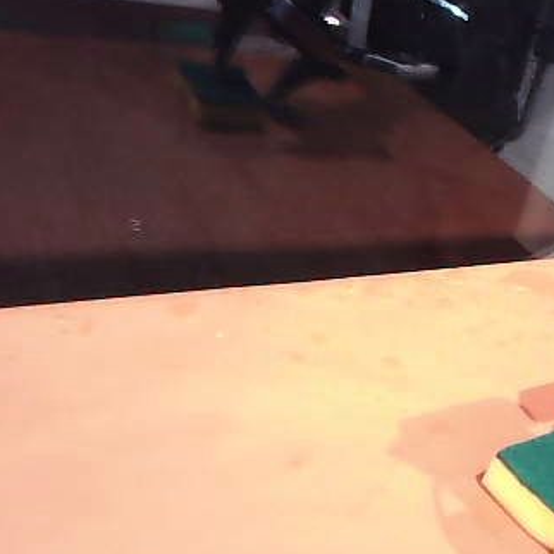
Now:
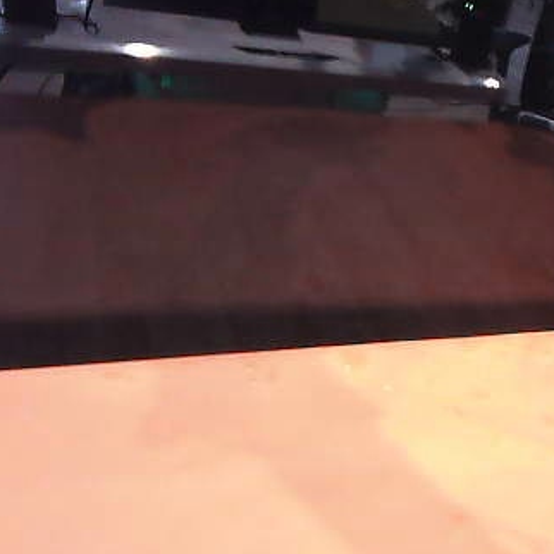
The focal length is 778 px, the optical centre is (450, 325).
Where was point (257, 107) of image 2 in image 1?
[72, 39]
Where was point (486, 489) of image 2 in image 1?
[324, 432]
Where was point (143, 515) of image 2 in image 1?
out of view
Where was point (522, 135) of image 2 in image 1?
[368, 78]
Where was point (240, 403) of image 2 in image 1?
[52, 356]
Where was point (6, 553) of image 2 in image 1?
out of view
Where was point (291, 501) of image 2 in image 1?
[112, 456]
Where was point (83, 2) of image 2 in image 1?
out of view
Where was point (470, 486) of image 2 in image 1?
[308, 429]
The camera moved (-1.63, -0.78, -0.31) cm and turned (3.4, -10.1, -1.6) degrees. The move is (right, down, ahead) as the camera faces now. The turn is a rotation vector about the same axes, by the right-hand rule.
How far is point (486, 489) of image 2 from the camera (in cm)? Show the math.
Match in image 1: (324, 432)
Lens distortion: small
Without the rotation = (324, 432) rotated by (-3.4, 10.1, 1.6) degrees = (458, 476)
Disparity in x = 458 − 486 = -28 px
Pixels from centre = 458 − 450 = 8 px
Depth = (focal length × move right − pixels from centre × move ahead) / disparity = (778 × (-1.63) − 8 × (-0.31)) / (-28) = (-1268.14 − (-2.48)) / (-28) = -1265.66 / (-28) = 45.2 cm
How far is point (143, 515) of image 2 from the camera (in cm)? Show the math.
Match in image 1: out of view, so can't triangulate
Estimated depth ≈ 39.9 cm
